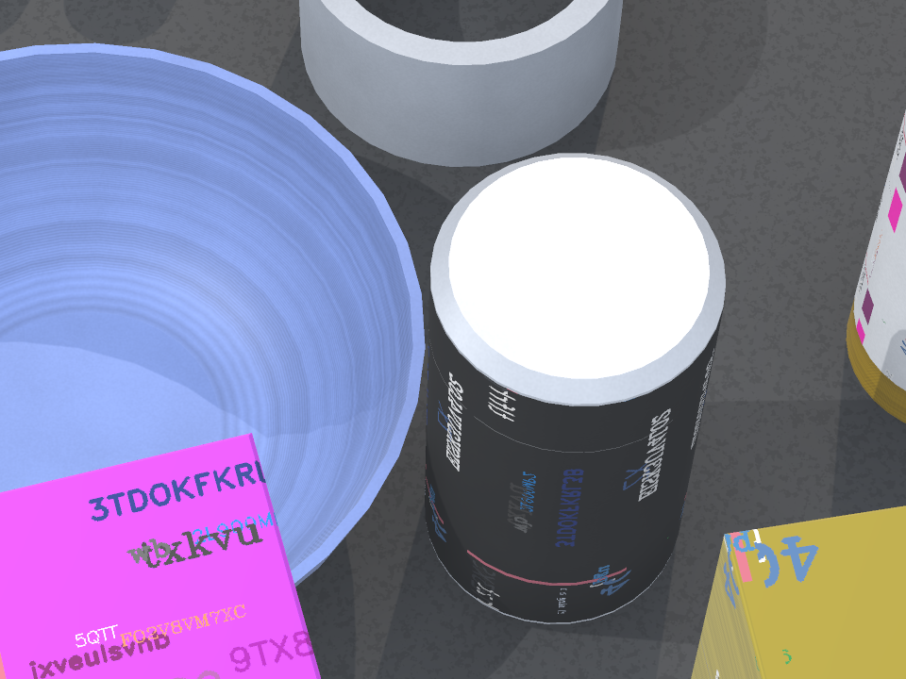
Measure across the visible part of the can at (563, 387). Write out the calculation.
True span ≈ 6.4 cm
Endpoints: (428, 385), (706, 391)
Span in pixels = √((706 − 428)² + (391 − 385)²) = 278 px
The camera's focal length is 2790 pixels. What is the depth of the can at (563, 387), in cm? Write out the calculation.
Depth = focal length × true span / span in pixels = 2790 × 6.4 / 278 = 64.2 cm
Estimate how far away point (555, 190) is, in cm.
62.8
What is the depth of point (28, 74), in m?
0.733
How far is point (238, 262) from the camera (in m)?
0.744
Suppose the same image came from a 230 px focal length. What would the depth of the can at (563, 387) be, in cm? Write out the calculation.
Depth = focal length × true span / span in pixels = 230 × 6.4 / 278 = 5.3 cm
